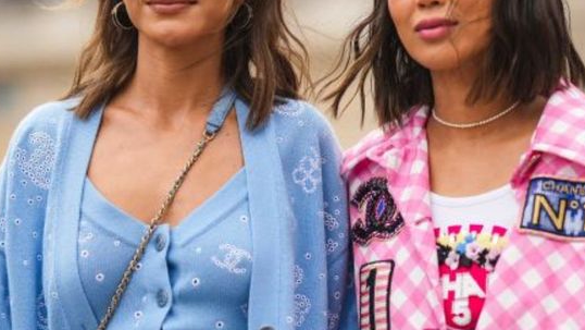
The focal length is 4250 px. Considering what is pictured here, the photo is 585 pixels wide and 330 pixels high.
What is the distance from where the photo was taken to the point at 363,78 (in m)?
8.20

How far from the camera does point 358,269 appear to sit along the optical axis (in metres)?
7.80

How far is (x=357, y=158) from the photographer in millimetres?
7999

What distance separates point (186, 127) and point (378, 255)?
420 millimetres

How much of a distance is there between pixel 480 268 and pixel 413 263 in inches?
4.8

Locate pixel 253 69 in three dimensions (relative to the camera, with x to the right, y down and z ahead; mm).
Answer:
(-72, -178, 7914)

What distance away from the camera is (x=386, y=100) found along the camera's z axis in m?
8.19

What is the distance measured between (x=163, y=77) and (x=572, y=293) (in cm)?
86

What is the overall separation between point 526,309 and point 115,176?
79 cm

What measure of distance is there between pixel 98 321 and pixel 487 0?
0.95 meters

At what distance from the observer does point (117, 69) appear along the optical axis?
25.9 feet

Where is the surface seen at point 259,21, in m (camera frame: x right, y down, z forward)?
(-0.06, -0.26, 7.81)

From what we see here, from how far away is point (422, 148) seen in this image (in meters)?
7.87

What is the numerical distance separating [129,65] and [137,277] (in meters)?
0.59

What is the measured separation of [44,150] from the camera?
7717 millimetres

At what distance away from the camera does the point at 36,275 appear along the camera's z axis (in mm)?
7675

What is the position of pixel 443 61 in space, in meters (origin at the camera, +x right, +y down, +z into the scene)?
(0.28, -0.19, 7.78)

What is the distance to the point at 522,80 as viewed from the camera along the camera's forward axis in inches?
308
